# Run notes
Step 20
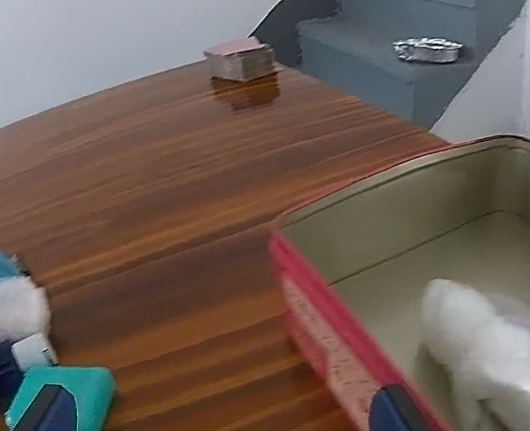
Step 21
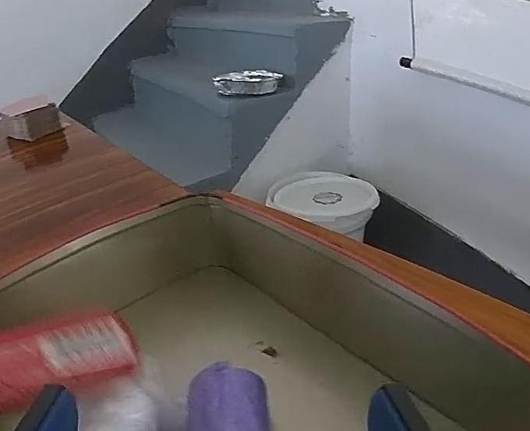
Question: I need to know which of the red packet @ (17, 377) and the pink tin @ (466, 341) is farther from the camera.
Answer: The pink tin

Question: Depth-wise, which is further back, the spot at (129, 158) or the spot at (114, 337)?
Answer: The spot at (129, 158)

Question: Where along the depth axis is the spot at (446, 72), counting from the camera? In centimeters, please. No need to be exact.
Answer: 108 cm

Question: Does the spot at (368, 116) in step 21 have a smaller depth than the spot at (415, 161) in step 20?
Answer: No

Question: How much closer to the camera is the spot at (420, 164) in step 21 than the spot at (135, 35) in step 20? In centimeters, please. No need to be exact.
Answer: 50 cm

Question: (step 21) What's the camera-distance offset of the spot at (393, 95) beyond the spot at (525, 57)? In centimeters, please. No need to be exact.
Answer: 42 cm

